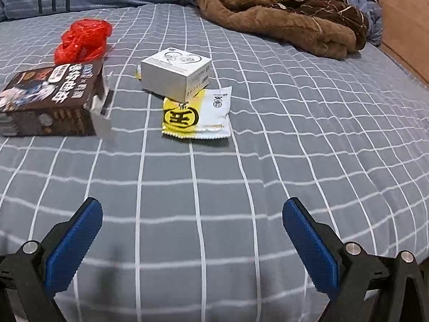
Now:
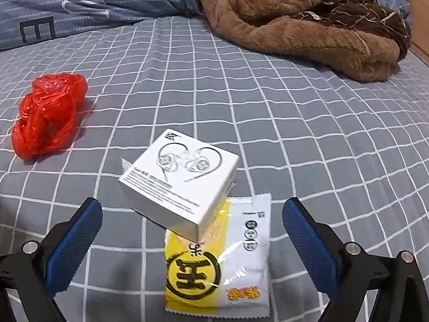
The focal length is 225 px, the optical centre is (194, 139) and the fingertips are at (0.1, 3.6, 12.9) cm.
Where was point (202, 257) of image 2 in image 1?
[187, 109]
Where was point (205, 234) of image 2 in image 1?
[189, 96]
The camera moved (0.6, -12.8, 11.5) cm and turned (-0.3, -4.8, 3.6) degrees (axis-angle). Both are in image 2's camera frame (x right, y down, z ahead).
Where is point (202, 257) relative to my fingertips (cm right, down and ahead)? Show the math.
Match in image 1: (187, 109)
Lens distortion: too large to triangulate
Depth ≈ 15.6 cm
Right of the camera ≈ 0.6 cm
Down from the camera ≈ 9.1 cm
From the fingertips = (right, down, depth) − fingertips = (0.6, 9.1, 15.6) − (0.1, 3.6, 12.9) = (0.5, 5.5, 2.7) cm
Is that point where the fingertips would close? no
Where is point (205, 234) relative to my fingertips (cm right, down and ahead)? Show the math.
Match in image 1: (189, 96)
Lens distortion: small
Without the rotation = (189, 96) rotated by (0.3, 4.8, -3.6) degrees = (205, 95)
Shift in y = 95 − 234 = -139 px
Pixels from centre = 95 − 139 = -44 px
Depth = (focal length × move down − pixels from centre × move ahead) ÷ shift = (225 × (-12.8) − (-44) × 11.5) ÷ (-139) = (-2880 − (-506)) ÷ (-139) = -2374 ÷ (-139) = 17.1 cm
Right of the camera ≈ 0.9 cm
Down from the camera ≈ 7.7 cm
From the fingertips = (right, down, depth) − fingertips = (0.9, 7.7, 17.1) − (0.1, 3.6, 12.9) = (0.8, 4.1, 4.2) cm
Is that point where the fingertips would close? no
